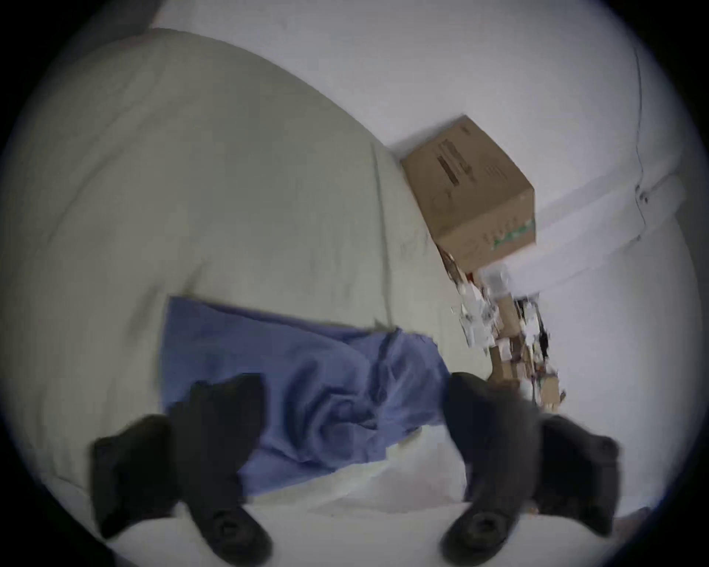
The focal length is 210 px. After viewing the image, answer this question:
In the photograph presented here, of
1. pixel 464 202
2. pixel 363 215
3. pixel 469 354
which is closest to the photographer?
pixel 363 215

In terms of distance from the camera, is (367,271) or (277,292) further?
(367,271)

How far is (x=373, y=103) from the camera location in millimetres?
762

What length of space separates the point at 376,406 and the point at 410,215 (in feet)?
2.136

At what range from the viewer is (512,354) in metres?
1.422

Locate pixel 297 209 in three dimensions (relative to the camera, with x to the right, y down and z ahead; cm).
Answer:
(-8.5, -11.1, 29.0)

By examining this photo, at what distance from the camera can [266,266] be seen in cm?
22.0

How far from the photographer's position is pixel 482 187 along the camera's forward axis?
0.722 metres

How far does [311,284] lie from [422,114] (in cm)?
111.6

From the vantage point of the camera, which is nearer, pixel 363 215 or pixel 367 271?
pixel 367 271

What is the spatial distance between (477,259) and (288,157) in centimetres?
106.8

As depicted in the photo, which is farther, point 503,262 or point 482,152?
point 503,262

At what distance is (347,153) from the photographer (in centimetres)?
52.3

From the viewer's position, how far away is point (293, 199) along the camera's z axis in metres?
0.290

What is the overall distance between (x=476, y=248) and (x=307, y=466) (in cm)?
107.5

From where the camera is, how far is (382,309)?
1.163 feet

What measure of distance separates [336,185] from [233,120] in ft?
0.801

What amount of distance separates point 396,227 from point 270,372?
1.610 feet

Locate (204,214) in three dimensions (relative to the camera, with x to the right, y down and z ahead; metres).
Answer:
(-0.160, -0.075, 0.179)

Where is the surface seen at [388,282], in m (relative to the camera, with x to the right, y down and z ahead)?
(0.065, -0.003, 0.403)

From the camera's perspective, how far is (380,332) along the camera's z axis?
0.315 meters

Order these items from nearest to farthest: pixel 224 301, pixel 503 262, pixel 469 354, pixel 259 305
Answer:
1. pixel 224 301
2. pixel 259 305
3. pixel 469 354
4. pixel 503 262

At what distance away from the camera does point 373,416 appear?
22.0 centimetres
